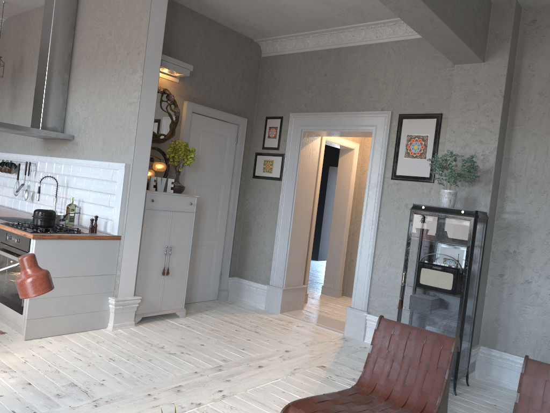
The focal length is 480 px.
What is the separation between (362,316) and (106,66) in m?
3.61

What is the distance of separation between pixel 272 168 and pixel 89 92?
2198mm

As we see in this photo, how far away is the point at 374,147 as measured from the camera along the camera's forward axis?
5.01 metres

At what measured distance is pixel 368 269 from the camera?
4969 mm

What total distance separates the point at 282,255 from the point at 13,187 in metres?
3.35

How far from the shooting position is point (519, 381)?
2.45 m

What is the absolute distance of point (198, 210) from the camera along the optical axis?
5.55 meters

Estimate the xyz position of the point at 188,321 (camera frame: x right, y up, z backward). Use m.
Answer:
(-1.10, -1.18, -4.88)

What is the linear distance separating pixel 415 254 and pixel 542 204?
3.76 ft

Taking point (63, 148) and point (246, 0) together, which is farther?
point (63, 148)

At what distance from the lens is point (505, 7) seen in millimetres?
4106

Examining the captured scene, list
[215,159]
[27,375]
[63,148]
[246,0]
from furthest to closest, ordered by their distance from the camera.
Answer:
[215,159], [63,148], [246,0], [27,375]

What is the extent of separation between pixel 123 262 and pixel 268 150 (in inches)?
92.8

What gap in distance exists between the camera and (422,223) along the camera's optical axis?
4.01m

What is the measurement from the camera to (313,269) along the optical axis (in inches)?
379

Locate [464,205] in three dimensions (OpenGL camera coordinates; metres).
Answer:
(1.50, 0.01, -4.22)

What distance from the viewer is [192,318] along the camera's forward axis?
16.5 ft

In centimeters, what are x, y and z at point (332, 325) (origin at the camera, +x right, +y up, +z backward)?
(42, -134, -539)

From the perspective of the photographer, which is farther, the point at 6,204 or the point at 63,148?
the point at 6,204

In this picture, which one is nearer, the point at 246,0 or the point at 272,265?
the point at 246,0

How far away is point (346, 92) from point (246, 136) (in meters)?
1.46

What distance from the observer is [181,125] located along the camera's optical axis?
525 cm

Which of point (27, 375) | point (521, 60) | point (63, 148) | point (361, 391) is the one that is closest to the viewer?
point (361, 391)
